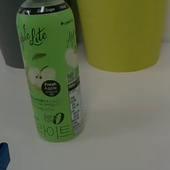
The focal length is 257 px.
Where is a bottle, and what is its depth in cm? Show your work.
Position in the image: (50, 60)
Opposite edges: (22, 57), (76, 48)
Apparent size = √((76 - 22)² + (57 - 48)²) = 55 px
Physical size ≈ 6.0 cm
Depth = focal length × physical size / apparent size = 257 × 6.0 / 55 = 28.0 cm
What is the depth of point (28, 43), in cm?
26.4
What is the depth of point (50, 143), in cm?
32.3
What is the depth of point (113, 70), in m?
0.50
